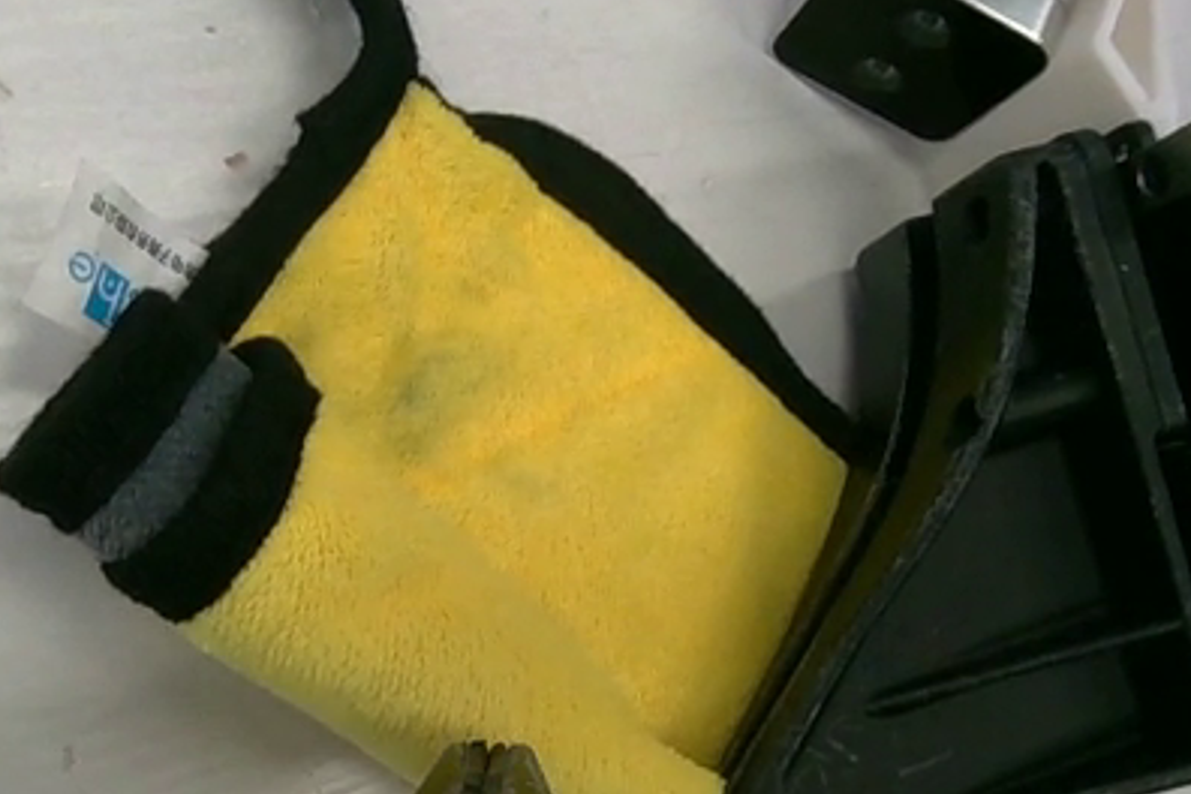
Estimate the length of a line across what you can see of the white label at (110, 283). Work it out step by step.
True size ~ 2.0 cm
Edge pixels: (89, 333), (144, 206)
Size in pixels = sqrt((144 - 89)**2 + (333 - 206)**2) = 138 px
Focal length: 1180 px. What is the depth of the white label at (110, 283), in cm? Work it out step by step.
Distance = focal length * true size / size in pixels = 1180 * 2.0 / 138 = 17.1 cm
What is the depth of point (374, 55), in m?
0.18
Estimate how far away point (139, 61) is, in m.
0.17
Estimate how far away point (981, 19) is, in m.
0.19
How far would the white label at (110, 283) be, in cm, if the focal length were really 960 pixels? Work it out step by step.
Distance = focal length * true size / size in pixels = 960 * 2.0 / 138 = 13.9 cm
